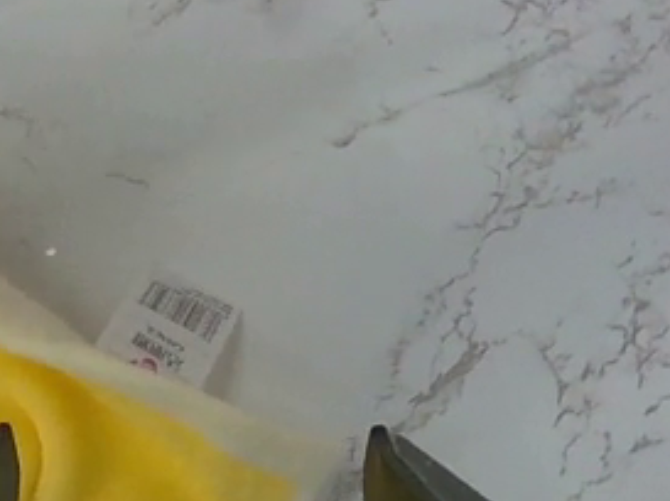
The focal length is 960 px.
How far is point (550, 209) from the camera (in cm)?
28.1
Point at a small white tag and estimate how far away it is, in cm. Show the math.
Location: (168, 327)
Edges: (120, 304), (220, 352)
Span in pixels = sqrt((220 - 120)^2 + (352 - 304)^2) = 111 px
Physical span ≈ 3.2 cm
Distance = focal length * physical span / span in pixels = 960 * 3.2 / 111 = 27.7 cm
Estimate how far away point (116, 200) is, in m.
0.28
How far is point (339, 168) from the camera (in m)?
0.28
